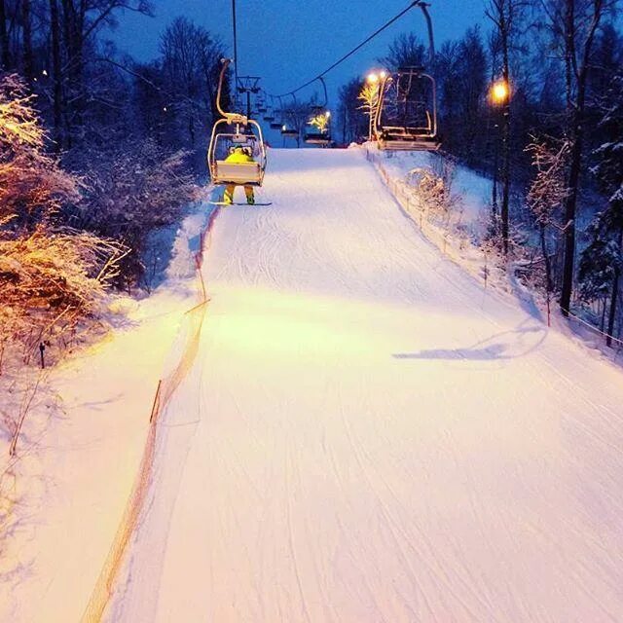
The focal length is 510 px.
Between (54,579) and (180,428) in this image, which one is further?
(180,428)

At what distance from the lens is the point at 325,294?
666 inches

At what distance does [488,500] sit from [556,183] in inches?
599

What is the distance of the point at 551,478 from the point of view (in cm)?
743

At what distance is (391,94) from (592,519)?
1857 inches

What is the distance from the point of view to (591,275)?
23.2 meters

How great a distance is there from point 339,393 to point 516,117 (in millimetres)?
38212

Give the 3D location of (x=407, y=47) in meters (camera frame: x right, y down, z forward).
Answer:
(11.05, -30.46, 59.25)

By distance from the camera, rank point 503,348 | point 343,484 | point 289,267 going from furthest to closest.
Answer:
1. point 289,267
2. point 503,348
3. point 343,484

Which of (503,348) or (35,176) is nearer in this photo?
(35,176)

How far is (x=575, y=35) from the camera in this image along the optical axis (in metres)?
15.2

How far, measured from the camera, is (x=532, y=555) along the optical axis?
5926 millimetres

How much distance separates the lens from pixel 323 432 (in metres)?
8.42

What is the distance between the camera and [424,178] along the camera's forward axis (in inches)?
1073

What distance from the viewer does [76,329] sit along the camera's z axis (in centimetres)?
1203

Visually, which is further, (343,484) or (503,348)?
(503,348)

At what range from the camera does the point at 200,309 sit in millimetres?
14617

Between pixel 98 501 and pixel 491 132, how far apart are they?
42510 mm

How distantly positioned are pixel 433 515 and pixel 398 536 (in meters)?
0.64

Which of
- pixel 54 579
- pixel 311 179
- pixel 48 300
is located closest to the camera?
pixel 54 579

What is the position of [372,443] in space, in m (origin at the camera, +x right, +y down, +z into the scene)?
(0.97, 2.09, 8.16)

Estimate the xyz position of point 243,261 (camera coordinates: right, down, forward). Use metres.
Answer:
(-2.61, -1.93, 19.80)

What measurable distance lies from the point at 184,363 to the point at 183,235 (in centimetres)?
1249
